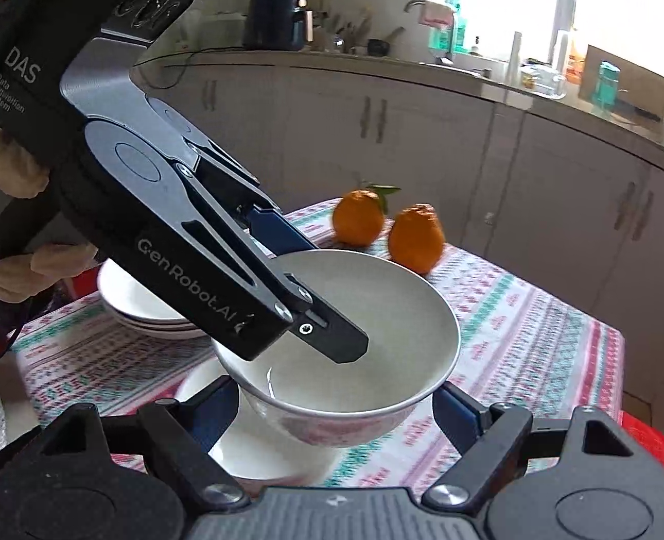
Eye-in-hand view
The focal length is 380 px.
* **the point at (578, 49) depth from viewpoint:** 1.032 metres.
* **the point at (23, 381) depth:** 0.269 metres.
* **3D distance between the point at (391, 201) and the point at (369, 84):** 0.392 metres.
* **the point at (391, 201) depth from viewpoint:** 1.240 metres.
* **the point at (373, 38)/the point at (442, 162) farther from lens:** The point at (373, 38).
